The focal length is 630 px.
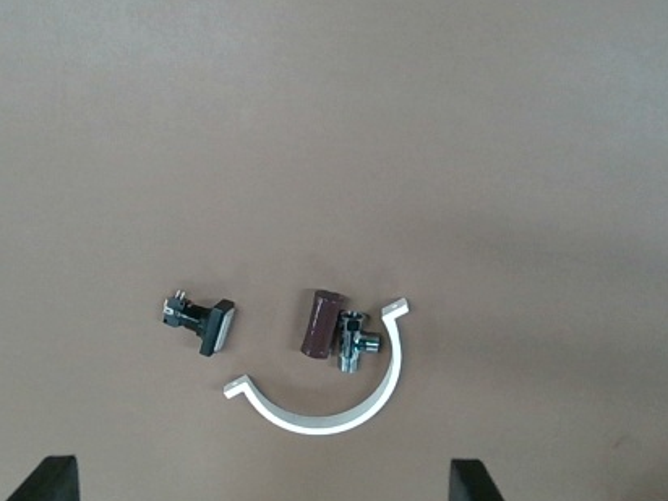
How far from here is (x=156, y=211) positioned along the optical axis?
0.59 metres

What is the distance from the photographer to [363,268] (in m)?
0.61

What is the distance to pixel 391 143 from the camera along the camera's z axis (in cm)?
58.2

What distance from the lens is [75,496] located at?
0.15 meters

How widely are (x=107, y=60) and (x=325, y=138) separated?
210mm

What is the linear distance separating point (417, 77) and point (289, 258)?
0.671ft

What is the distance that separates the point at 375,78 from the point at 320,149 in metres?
0.08

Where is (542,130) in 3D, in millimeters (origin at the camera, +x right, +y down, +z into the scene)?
(189, -109, 582)

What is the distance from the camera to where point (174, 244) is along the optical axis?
59.9 cm

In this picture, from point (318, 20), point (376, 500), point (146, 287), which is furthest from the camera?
point (376, 500)

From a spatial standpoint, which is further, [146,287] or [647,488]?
[647,488]

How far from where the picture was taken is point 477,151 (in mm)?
585

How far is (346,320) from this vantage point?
60.1 centimetres

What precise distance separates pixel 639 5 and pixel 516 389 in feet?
1.22

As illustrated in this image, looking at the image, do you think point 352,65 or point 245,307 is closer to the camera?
point 352,65

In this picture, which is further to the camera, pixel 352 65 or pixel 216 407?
pixel 216 407

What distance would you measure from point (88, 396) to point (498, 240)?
438mm

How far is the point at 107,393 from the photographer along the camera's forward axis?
0.63 metres

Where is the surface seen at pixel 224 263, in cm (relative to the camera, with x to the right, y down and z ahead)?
(-10.6, 1.3, 60.4)

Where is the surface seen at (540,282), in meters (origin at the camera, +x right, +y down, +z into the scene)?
(0.197, 0.031, 0.612)

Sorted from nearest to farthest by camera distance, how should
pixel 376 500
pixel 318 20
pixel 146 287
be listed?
pixel 318 20 < pixel 146 287 < pixel 376 500

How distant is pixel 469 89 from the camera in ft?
1.88

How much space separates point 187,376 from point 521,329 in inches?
13.18
